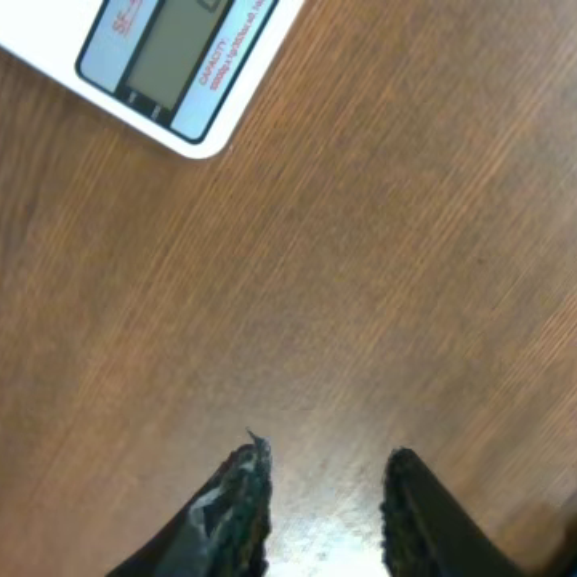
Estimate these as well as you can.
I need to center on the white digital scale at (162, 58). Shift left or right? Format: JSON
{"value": "left"}

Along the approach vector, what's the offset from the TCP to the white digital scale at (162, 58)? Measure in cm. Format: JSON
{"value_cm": 15.2}

